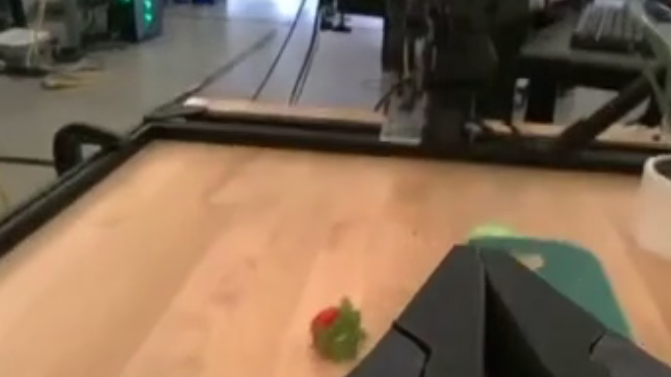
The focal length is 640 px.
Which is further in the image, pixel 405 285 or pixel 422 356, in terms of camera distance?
pixel 405 285

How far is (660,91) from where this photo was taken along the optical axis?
53.1 cm

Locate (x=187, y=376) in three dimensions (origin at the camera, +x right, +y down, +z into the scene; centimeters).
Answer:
(-9.3, 12.1, 43.1)

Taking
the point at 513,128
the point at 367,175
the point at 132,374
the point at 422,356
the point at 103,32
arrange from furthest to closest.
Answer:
the point at 103,32 → the point at 513,128 → the point at 367,175 → the point at 132,374 → the point at 422,356

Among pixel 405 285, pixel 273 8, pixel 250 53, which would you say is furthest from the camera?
pixel 273 8

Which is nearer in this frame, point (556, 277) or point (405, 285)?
point (556, 277)

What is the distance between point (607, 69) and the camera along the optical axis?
40.25 inches

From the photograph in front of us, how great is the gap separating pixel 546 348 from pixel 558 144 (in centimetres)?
73.3

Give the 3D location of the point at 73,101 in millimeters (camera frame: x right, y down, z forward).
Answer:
(-1391, -474, 3640)

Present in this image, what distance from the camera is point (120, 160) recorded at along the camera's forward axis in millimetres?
750

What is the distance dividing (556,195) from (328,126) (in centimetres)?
30.9

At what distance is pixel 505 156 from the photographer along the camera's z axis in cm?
75.4

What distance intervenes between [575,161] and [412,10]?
303 mm

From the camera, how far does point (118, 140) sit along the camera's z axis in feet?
2.478

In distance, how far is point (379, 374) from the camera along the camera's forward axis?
6.5cm

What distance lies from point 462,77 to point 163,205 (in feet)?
1.156

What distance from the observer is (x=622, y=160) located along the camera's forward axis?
734 millimetres

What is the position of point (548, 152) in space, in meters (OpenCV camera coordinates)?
(0.259, -0.044, 0.745)

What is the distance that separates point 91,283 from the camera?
52.9 centimetres

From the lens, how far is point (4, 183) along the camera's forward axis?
2686mm

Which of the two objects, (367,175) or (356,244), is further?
(367,175)

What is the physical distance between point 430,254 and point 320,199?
0.155 m

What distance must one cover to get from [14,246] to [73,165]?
194 millimetres
